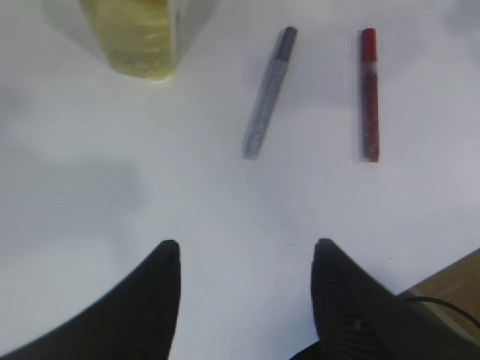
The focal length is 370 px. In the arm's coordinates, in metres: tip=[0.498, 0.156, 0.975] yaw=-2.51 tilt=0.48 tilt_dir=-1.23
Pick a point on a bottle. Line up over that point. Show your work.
Bottle: pixel (132, 29)
Where the gripper would land: (207, 224)
Offset right in the image ≈ -0.058 m
Offset up in the image ≈ 0.136 m
Image right, in the arm's axes = (cos(yaw), sin(yaw)) = (cos(-2.51), sin(-2.51)) = (-0.807, -0.590)
Image up, in the arm's axes = (-sin(yaw), cos(yaw)) = (0.590, -0.807)
Move = offset right × image right + offset up × image up = -0.058 × (-0.807, -0.590) + 0.136 × (0.590, -0.807) = (0.127, -0.076) m
Target = tip + move = (0.498, 0.156) + (0.127, -0.076) = (0.625, 0.080) m
Length of the move = √(0.127² + (-0.076)²) = 0.148 m
Lined up before the move (within 0.02 m)? 0.148 ≥ 0.02, so no
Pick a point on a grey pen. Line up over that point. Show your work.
Grey pen: pixel (275, 73)
Where the gripper would land: (207, 224)
Offset right in the image ≈ 0.062 m
Offset up in the image ≈ 0.142 m
Image right, in the arm's axes = (cos(yaw), sin(yaw)) = (cos(-2.51), sin(-2.51)) = (-0.807, -0.590)
Image up, in the arm's axes = (-sin(yaw), cos(yaw)) = (0.590, -0.807)
Move = offset right × image right + offset up × image up = 0.062 × (-0.807, -0.590) + 0.142 × (0.590, -0.807) = (0.034, -0.151) m
Target = tip + move = (0.498, 0.156) + (0.034, -0.151) = (0.532, 0.005) m
Length of the move = √(0.034² + (-0.151)²) = 0.155 m
Lined up before the move (within 0.02 m)? 0.155 ≥ 0.02, so no
